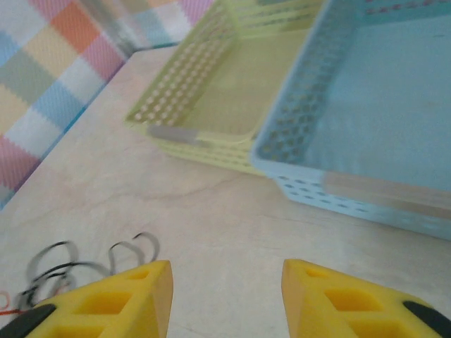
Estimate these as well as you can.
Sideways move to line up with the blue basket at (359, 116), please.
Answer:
Right 144 millimeters.
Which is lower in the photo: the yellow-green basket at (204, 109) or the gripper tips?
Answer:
The gripper tips.
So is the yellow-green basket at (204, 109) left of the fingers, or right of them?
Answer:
Left.
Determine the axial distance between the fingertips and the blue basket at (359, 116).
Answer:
221 millimeters.
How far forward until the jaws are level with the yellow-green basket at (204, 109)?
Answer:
360 millimeters.
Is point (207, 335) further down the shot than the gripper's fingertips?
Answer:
Yes.
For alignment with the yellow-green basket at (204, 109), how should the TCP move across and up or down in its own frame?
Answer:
Left 30 millimeters, then down 33 millimeters.
